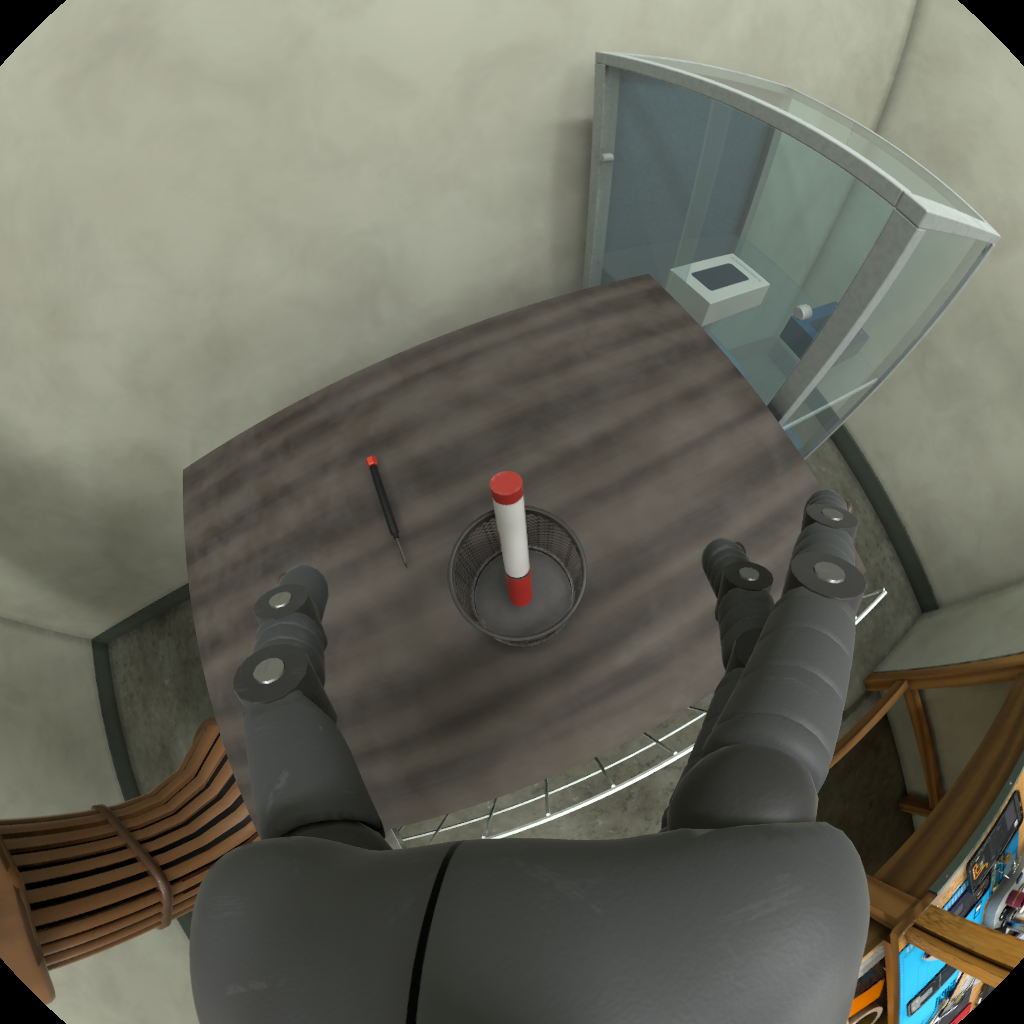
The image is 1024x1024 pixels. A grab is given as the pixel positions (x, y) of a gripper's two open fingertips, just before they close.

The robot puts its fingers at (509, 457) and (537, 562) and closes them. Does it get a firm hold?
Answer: Yes

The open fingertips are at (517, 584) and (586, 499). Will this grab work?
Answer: No

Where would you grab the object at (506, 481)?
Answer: [[487, 542], [542, 489]]

